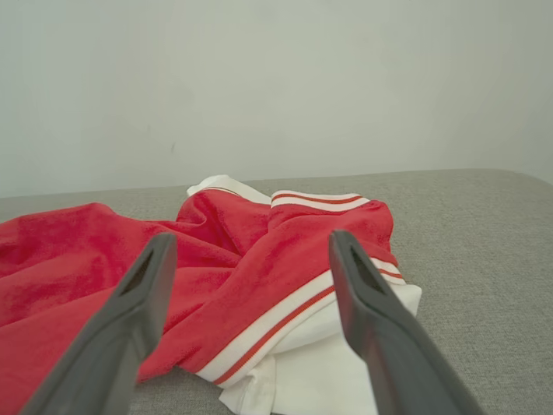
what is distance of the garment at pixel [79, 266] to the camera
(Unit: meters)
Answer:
0.270 m.
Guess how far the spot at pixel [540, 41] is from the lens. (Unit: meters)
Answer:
0.602 m.
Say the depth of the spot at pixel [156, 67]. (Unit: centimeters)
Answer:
60.0 cm.
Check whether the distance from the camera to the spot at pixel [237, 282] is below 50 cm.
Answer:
Yes.
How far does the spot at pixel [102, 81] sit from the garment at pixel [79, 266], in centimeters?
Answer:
43.2 cm.
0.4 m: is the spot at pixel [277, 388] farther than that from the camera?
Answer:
No.
